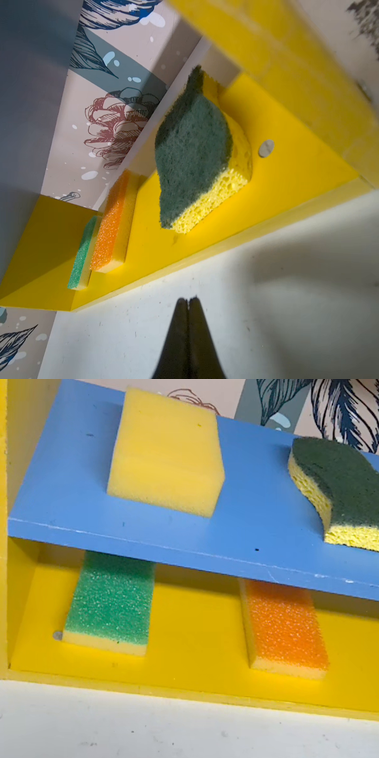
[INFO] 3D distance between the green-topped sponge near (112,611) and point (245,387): 0.334 m
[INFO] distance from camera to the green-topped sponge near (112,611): 0.363 m
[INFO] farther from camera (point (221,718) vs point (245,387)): point (245,387)
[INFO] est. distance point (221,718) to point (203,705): 0.018 m
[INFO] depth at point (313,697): 0.384 m
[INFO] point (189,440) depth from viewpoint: 0.298 m
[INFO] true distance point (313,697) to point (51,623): 0.231 m
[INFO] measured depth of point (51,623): 0.363 m
